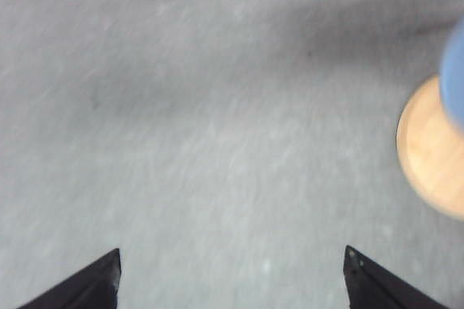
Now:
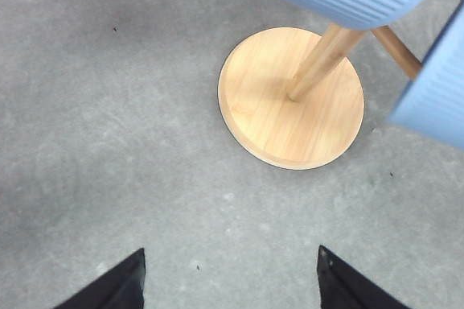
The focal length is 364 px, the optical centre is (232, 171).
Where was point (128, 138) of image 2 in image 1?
[305, 161]
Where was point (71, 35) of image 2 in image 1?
[270, 57]
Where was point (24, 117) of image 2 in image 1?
[224, 130]
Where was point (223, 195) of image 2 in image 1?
[382, 230]
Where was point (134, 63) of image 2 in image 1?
[322, 90]
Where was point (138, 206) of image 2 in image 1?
[304, 223]
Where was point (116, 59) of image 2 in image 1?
[306, 84]
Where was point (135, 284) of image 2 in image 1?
on the gripper
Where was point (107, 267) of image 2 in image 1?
[272, 268]
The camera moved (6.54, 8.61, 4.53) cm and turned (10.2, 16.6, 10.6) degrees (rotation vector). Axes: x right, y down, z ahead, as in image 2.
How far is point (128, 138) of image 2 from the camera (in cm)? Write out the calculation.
Same point in image 1: (305, 161)
Lens distortion: small
Corrected for the turn = (305, 161) rotated by (-10.2, -16.6, -10.6) degrees = (202, 222)
Shift in y = 222 - 138 = 84 px
Pixels from centre = 222 - 171 = 51 px
Depth = (focal length * move down - pixels from centre * move ahead) / shift = (364 * 8.61 - 51 * 4.53) / 84 = (3134.04 - 231.03) / 84 = 2903.01 / 84 = 34.6 cm
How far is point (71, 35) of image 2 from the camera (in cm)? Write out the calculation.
Same point in image 1: (270, 57)
Lens distortion: small
Corrected for the turn = (270, 57) rotated by (-10.2, -16.6, -10.6) degrees = (149, 129)
Shift in y = 129 - 35 = 94 px
Pixels from centre = 129 - 171 = -42 px
Depth = (focal length * move down - pixels from centre * move ahead) / shift = (364 * 8.61 - (-42) * 4.53) / 94 = (3134.04 - (-190.26)) / 94 = 3324.3 / 94 = 35.4 cm
